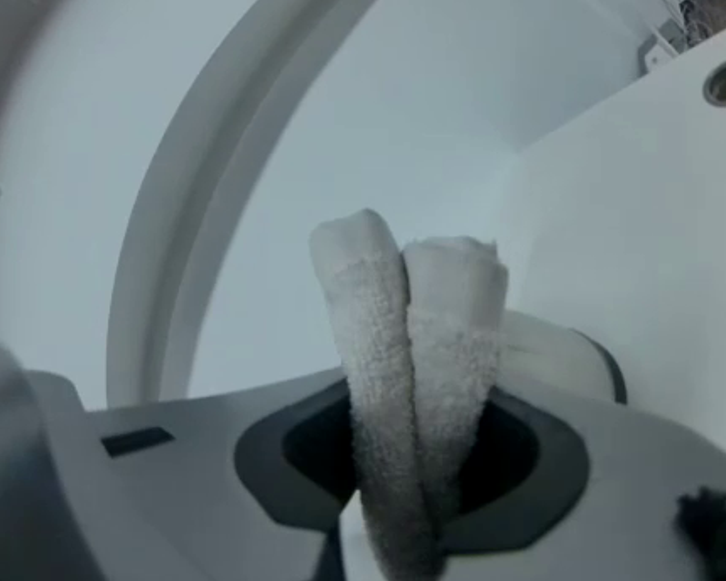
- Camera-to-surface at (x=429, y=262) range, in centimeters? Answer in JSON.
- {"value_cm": 7.7}
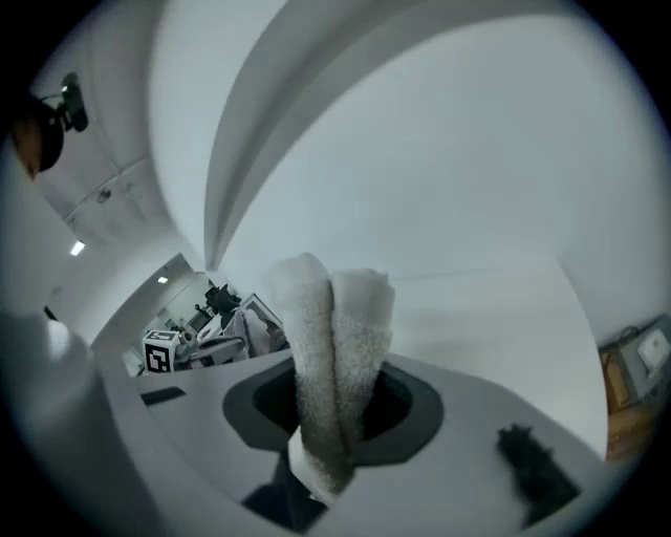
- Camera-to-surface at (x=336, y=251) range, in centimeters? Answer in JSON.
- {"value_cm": 59.3}
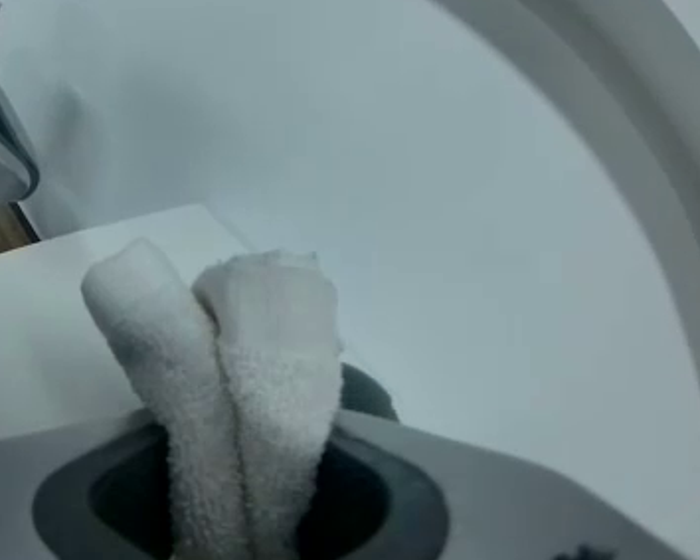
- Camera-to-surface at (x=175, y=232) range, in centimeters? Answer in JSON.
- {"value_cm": 42.5}
